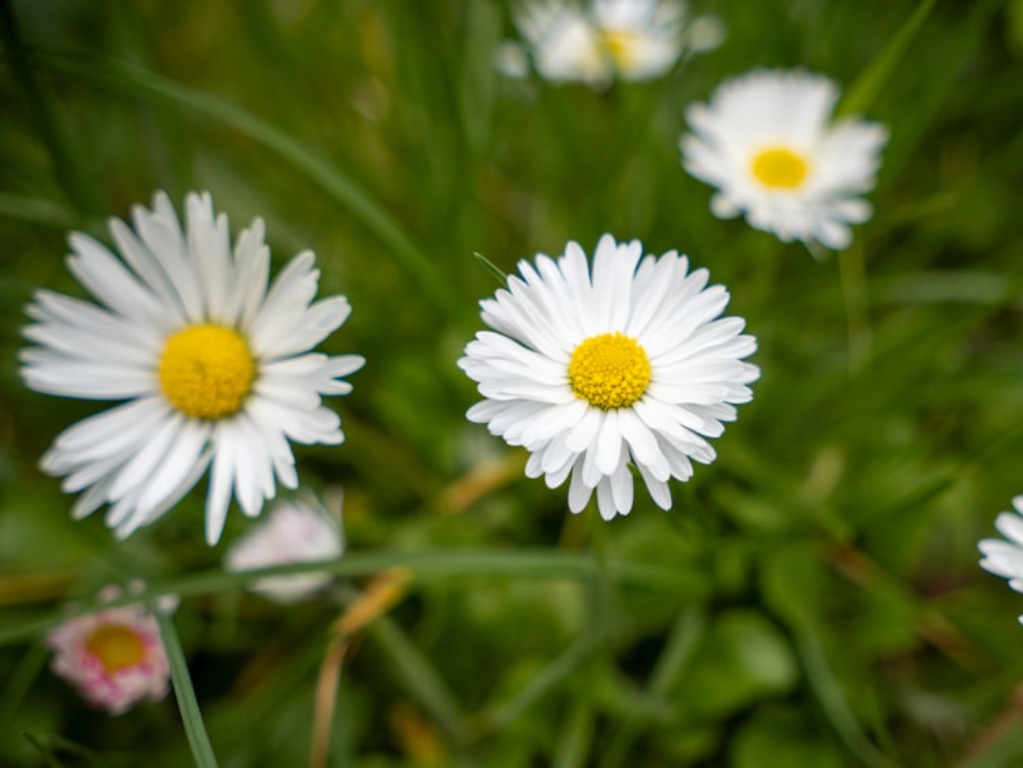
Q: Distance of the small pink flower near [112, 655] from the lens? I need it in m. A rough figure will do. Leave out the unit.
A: 0.10
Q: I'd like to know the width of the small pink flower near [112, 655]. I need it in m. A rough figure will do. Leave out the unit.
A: 0.01
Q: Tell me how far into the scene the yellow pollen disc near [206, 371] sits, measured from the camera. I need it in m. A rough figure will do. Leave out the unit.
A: 0.08
